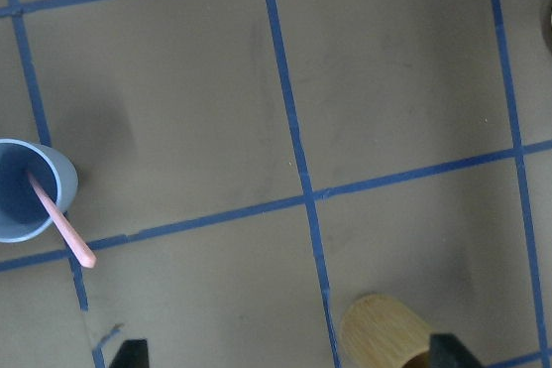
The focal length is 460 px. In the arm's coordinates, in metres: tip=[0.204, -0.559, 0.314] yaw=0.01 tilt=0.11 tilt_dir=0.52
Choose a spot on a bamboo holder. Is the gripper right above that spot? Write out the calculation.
Bamboo holder: at (385, 337)
Spot straight below the gripper: (236, 224)
Error right in the picture ~ 0.125 m
Error up in the picture ~ -0.091 m
Picture right, in the arm's axes = (cos(yaw), sin(yaw)) = (cos(0.01), sin(0.01)) = (1.000, 0.010)
Picture up, in the arm's axes = (-sin(yaw), cos(yaw)) = (-0.010, 1.000)
Move = error right * picture right + error up * picture up = 0.125 * (1.000, 0.010) + (-0.091) * (-0.010, 1.000) = (0.126, -0.090) m
Goal = tip + move = (0.204, -0.559) + (0.126, -0.090) = (0.330, -0.649) m
Distance to move = sqrt(0.126**2 + (-0.090)**2) = 0.155 m
Lined up (within 0.02 m)? 0.155 >= 0.02, so no
